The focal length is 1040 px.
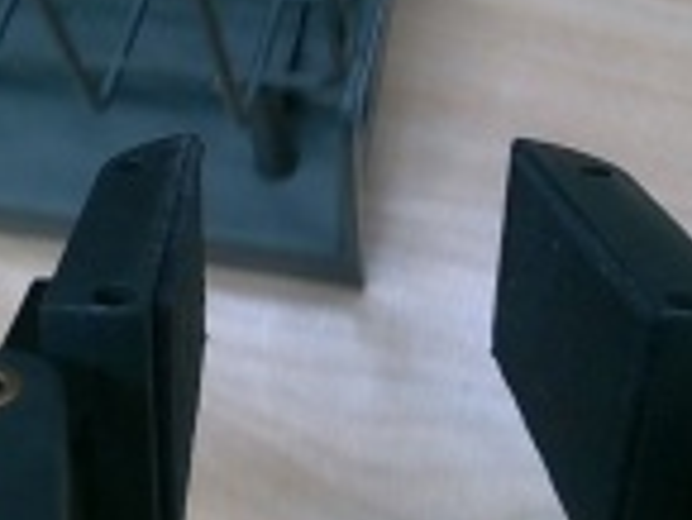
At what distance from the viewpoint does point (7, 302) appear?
22.0 centimetres

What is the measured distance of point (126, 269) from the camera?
0.081 metres

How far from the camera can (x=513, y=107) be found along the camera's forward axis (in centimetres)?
23.3

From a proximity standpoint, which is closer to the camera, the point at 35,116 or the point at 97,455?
the point at 97,455

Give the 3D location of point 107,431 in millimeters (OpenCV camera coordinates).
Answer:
(-18, 13, 78)

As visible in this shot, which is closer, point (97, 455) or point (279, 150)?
point (97, 455)

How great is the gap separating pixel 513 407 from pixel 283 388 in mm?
44

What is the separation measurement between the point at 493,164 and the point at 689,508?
15.5 centimetres

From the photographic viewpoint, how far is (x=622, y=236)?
0.083 m

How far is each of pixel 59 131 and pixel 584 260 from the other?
0.157 meters

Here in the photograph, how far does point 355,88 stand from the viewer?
0.188m

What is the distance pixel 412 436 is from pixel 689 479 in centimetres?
12.7

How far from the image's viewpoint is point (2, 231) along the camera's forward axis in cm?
22.8

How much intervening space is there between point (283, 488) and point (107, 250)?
0.405 feet

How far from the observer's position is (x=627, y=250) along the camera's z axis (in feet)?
0.267

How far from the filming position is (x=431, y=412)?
0.667 ft

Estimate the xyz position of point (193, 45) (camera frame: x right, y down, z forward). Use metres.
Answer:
(-0.032, -0.044, 0.209)

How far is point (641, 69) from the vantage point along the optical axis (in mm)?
235

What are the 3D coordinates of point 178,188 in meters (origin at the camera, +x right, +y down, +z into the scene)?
(-0.015, -0.007, 0.094)
